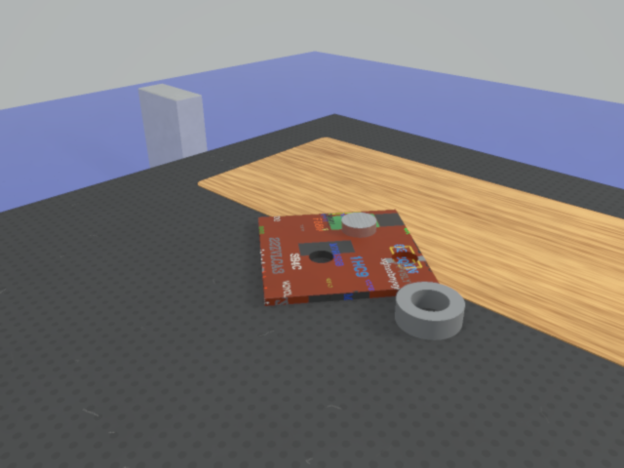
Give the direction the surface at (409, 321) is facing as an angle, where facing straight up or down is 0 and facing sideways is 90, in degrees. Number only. 90
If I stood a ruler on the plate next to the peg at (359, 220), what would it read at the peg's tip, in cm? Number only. 1
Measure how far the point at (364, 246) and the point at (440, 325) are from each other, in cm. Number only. 14
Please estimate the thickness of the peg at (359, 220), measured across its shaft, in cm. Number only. 4
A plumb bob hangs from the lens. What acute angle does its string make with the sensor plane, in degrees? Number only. 28
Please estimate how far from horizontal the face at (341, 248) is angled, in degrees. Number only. 0
